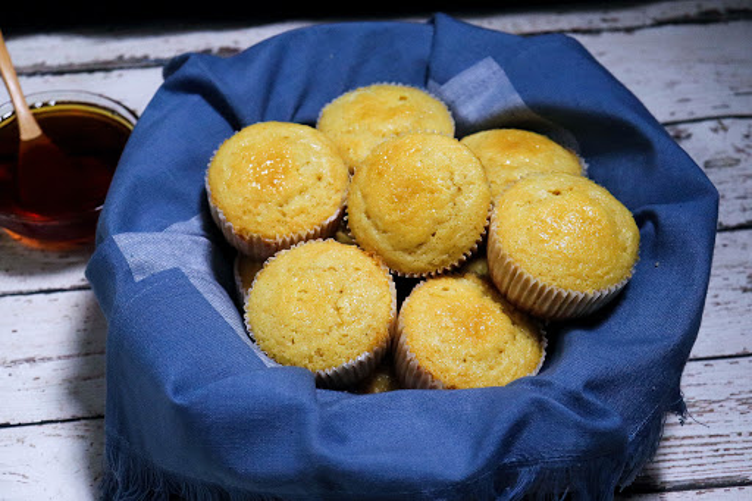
I want to know how far the cornbread muffin at pixel x=323, y=310 is from the camera. In metres, please.
0.527 metres.

Estimate depth: the muffin at pixel x=560, y=246. In metres, please.
0.529 metres.

Between the cornbread muffin at pixel x=323, y=310 and the paper muffin liner at pixel x=350, y=366, how far is it? In metres, please.
0.028 metres.

From this vantage point, how far off is the paper muffin liner at pixel x=350, y=366? In metres, please.
0.526 metres.

Taking 0.3 metres as the threshold, is pixel x=642, y=347 beyond it from the camera?
Yep.

In this picture, how far from the camera is pixel x=3, y=394? In metres, please.
0.597 metres.

I'd like to know the distance between pixel x=3, y=394 and the muffin at pixel x=560, y=246. In metres, please.
0.297 metres.

